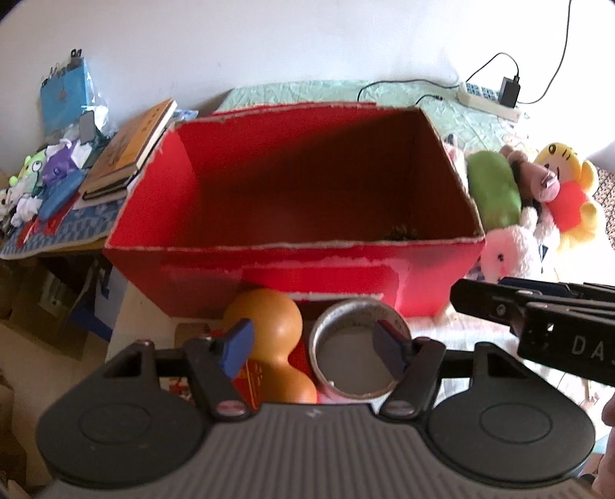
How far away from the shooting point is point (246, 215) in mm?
367

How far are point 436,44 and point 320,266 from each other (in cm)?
67.6

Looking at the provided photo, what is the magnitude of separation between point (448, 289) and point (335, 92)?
20.86 inches

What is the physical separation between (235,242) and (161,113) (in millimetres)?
418

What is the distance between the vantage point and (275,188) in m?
0.38

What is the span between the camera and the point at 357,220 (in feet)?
1.15

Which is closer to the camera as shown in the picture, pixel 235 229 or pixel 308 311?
pixel 308 311

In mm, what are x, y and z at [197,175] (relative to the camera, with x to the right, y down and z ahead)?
(-163, -110, 356)

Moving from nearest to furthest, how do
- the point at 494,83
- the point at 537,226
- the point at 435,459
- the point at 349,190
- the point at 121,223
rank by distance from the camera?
1. the point at 435,459
2. the point at 121,223
3. the point at 537,226
4. the point at 349,190
5. the point at 494,83

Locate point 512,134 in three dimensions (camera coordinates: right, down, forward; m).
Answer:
(0.429, -0.265, 0.473)

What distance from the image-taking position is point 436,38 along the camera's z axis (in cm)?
49.6

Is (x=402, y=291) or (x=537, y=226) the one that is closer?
(x=402, y=291)

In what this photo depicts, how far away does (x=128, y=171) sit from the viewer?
16.69 inches

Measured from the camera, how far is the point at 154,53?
511 millimetres

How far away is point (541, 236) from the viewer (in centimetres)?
25.3

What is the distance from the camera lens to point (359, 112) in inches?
11.18

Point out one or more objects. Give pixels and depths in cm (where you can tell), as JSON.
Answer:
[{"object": "red cardboard box", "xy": [277, 264], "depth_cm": 18.8}, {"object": "side table", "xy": [73, 230], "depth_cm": 40.5}, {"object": "silver tin", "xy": [355, 361], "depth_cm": 25.6}, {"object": "blue bag", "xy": [63, 96]}, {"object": "orange gourd", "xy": [268, 318], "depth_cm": 19.0}]

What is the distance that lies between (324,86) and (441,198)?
1.642ft
